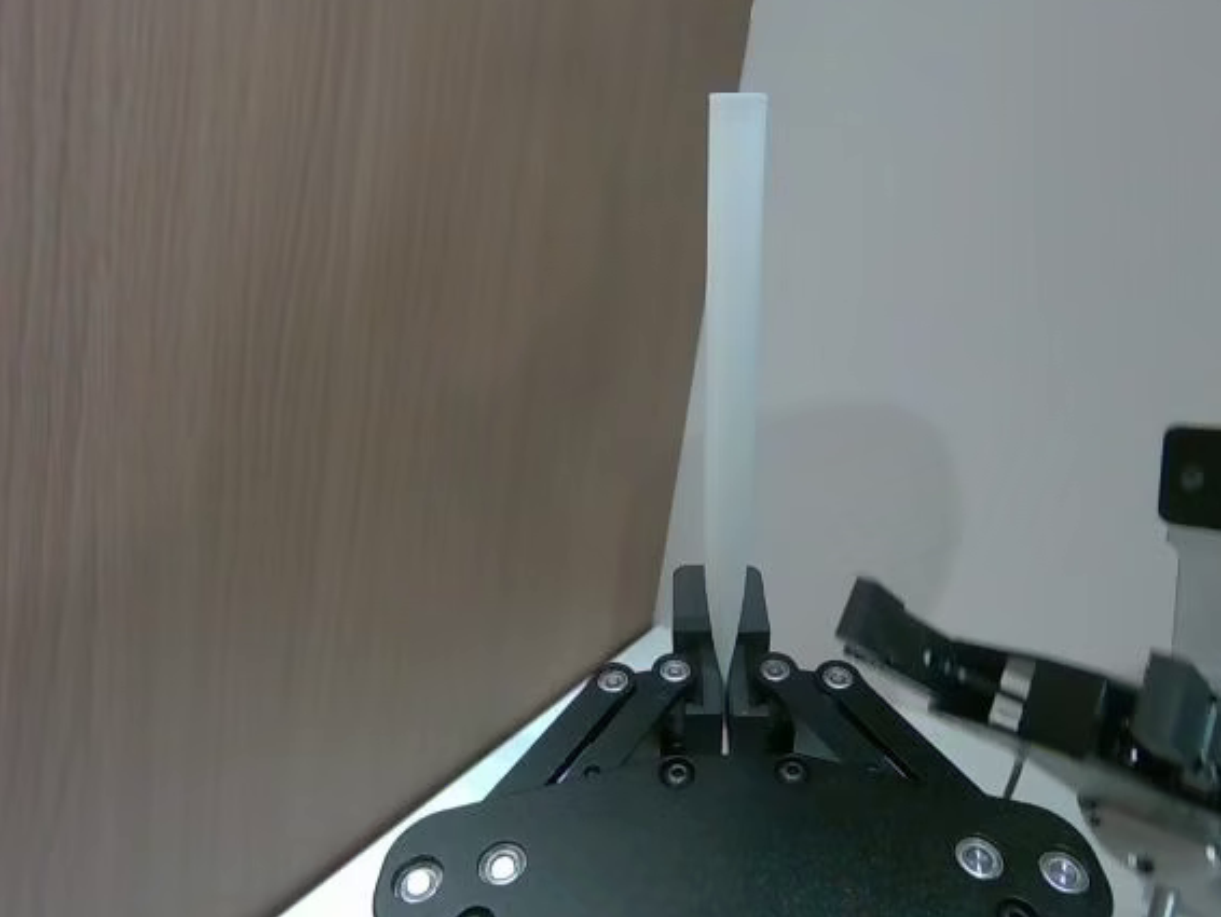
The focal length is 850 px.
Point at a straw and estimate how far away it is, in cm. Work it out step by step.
Location: (728, 436)
Endpoints: (719, 667), (739, 94)
Size in the image = sqrt((739 - 719)^2 + (667 - 94)^2) = 573 px
Physical size ≈ 10.0 cm
Depth = focal length * physical size / size in the image = 850 * 10.0 / 573 = 14.8 cm
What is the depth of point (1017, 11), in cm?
64.5
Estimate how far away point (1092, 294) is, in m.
0.650
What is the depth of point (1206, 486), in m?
0.317
